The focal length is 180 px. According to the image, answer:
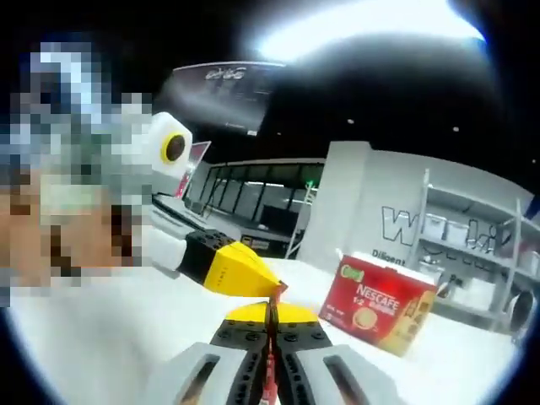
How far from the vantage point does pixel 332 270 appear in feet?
7.50

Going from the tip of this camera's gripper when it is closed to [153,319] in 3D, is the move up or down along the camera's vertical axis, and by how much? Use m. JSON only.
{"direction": "down", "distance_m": 0.091}

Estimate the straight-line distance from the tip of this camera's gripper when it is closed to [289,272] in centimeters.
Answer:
62.8

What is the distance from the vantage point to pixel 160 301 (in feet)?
0.78

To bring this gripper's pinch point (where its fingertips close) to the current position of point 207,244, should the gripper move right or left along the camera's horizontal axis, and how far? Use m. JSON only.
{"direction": "left", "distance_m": 0.048}

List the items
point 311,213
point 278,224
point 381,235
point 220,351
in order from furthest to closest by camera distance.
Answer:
point 278,224 > point 311,213 > point 381,235 > point 220,351

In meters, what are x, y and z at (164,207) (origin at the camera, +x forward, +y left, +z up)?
(0.120, 0.082, 0.008)

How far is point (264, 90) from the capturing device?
1.596 feet

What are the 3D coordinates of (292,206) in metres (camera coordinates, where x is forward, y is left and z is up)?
(3.835, -0.454, 0.265)

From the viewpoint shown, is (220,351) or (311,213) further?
(311,213)

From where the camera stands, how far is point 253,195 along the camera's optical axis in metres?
4.63

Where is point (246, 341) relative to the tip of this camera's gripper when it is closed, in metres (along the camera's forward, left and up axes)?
(-0.065, 0.022, 0.003)

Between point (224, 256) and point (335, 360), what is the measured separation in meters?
0.08

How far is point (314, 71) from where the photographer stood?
4.551 feet

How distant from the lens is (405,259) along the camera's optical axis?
1799 mm

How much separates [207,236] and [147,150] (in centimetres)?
7.8

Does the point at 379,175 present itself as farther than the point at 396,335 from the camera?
Yes

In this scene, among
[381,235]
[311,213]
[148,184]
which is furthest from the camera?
[311,213]

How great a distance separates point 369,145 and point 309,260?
2016 mm

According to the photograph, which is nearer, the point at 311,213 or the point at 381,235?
the point at 381,235

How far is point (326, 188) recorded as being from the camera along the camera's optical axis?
258.9 centimetres

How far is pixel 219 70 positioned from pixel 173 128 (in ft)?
2.18

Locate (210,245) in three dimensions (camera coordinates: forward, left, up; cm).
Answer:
(9.8, 3.5, -1.6)

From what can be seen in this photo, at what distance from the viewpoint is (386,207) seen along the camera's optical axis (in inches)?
83.19

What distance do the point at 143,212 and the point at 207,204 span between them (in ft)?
17.68

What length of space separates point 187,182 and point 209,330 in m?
0.43

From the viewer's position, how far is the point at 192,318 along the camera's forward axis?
0.23 meters
